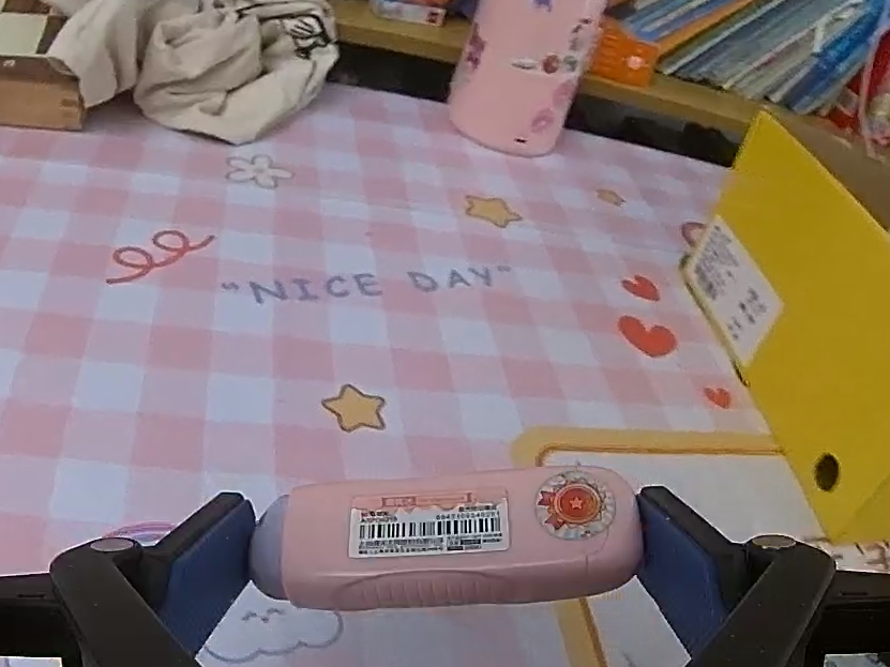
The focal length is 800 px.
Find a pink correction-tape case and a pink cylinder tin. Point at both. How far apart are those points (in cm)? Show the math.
Pink correction-tape case: pixel (446, 539), depth: about 13.0 cm
Pink cylinder tin: pixel (537, 33), depth: about 51.3 cm
Gap in the image plane: about 23.2 cm
Depth gap = 51.3 - 13.0 = 38.3 cm
Distance = sqrt(gap in the image plane^2 + depth gap^2) = sqrt(23.2^2 + 38.3^2) = 44.8 cm
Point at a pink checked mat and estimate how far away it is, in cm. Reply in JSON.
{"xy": [17, 322], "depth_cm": 30.5}
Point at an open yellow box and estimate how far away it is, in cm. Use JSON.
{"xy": [874, 344], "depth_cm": 32.5}
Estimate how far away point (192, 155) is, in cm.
44.7
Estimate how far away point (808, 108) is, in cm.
77.4
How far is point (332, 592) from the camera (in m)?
0.126
